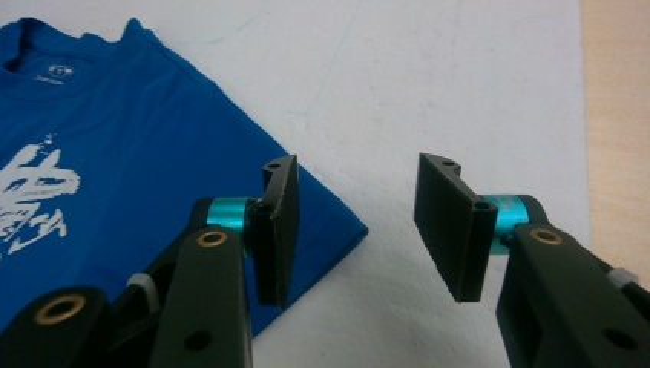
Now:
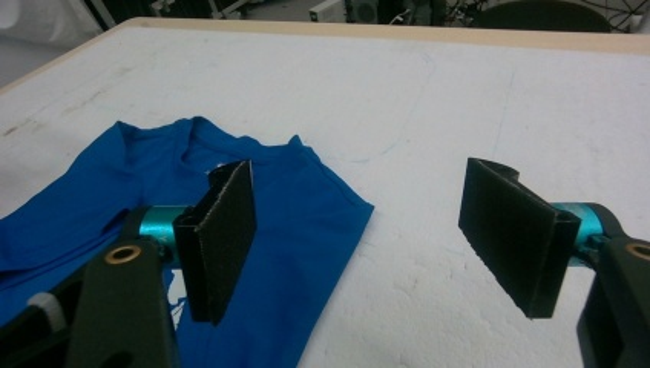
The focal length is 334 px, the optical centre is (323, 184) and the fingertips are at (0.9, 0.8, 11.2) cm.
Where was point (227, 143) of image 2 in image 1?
[67, 45]
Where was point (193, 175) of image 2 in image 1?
[22, 82]
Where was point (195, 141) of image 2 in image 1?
[30, 49]
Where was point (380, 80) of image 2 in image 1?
out of view
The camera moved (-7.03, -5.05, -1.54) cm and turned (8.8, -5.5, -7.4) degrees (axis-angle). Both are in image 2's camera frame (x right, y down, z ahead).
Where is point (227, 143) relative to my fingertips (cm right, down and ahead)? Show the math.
Same point in image 1: (67, 45)
Lens distortion: small
With the camera's turn undone = (67, 45) rotated by (-8.8, 5.5, 7.4) degrees = (140, 83)
Parallax in x = 140 - 227 = -87 px
Pixels from centre = 140 - 323 = -183 px
Depth = (focal length * move right - pixels from centre * move ahead) / parallax = (334 * (-7.03) - (-183) * (-1.54)) / (-87) = (-2348.02 - 281.82) / (-87) = -2629.84 / (-87) = 30.2 cm
Right of the camera = (x - centre x) * depth / focal length = (227 - 323) * 30.2 / 334 = -8.7 cm
Down from the camera = (y - centre y) * depth / focal length = (143 - 184) * 30.2 / 334 = -3.7 cm
Offset = (right, down, depth) - fingertips = (-8.7, -3.7, 30.2) - (0.9, 0.8, 11.2) = (-9.6, -4.5, 19.0) cm
If I closed now, would that point be between the fingertips? no
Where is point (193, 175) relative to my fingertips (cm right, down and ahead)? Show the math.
Same point in image 1: (22, 82)
Lens distortion: small
With the camera's turn undone = (22, 82) rotated by (-8.8, 5.5, 7.4) degrees = (96, 110)
Parallax in x = 96 - 193 = -97 px
Pixels from centre = 96 - 323 = -227 px
Depth = (focal length * move right - pixels from centre * move ahead) / parallax = (334 * (-7.03) - (-227) * (-1.54)) / (-97) = (-2348.02 - 349.58) / (-97) = -2697.6 / (-97) = 27.8 cm
Right of the camera = (x - centre x) * depth / focal length = (193 - 323) * 27.8 / 334 = -10.8 cm
Down from the camera = (y - centre y) * depth / focal length = (175 - 184) * 27.8 / 334 = -0.7 cm
Offset = (right, down, depth) - fingertips = (-10.8, -0.7, 27.8) - (0.9, 0.8, 11.2) = (-11.7, -1.5, 16.6) cm
If I closed now, would that point be between the fingertips? no
